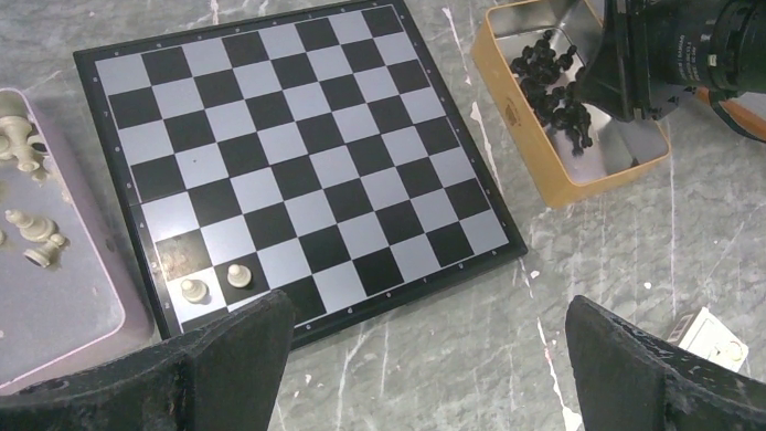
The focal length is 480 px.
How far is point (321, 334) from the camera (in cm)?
35.0
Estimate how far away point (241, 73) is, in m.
0.399
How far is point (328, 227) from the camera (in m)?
0.375
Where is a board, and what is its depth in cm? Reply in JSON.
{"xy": [297, 163], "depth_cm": 38.5}
